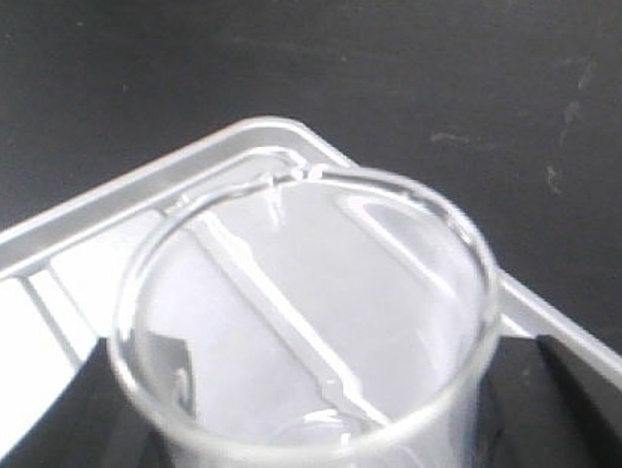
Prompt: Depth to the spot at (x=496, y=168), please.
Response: 24.2 cm

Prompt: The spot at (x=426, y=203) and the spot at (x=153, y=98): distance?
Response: 18.7 cm

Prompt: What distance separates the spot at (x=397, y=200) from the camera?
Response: 11.1 cm

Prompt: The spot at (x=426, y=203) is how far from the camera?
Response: 11.7 cm

